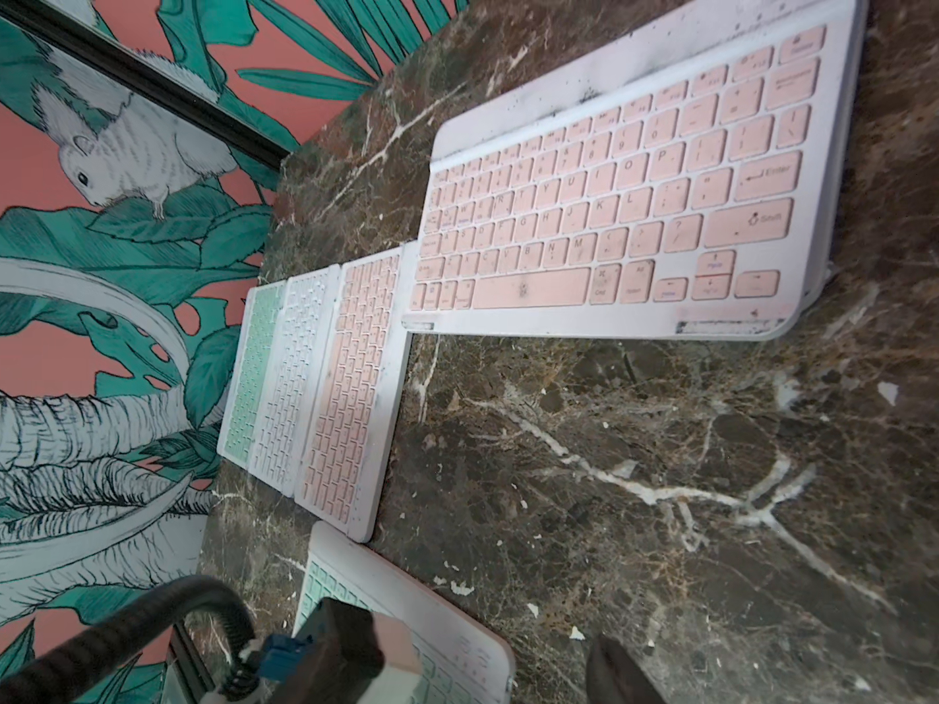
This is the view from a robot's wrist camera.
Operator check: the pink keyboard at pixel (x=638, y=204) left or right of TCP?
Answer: right
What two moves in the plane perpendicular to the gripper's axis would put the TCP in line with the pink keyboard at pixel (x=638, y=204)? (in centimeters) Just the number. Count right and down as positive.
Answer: (8.1, -7.4)
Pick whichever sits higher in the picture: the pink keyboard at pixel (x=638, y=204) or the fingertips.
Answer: the pink keyboard at pixel (x=638, y=204)
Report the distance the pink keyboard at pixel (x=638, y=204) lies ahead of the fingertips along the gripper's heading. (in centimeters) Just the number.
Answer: 16.0
